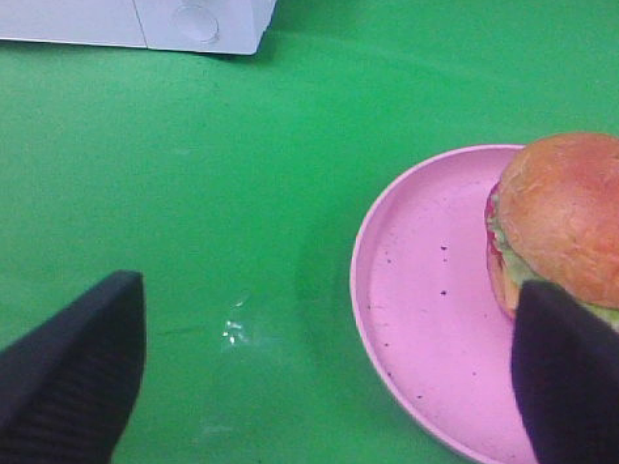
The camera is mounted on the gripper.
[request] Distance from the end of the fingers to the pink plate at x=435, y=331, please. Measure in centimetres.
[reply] 27.1
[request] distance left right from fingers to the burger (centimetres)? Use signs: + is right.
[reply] 12.2
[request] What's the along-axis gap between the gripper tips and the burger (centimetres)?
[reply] 17.1
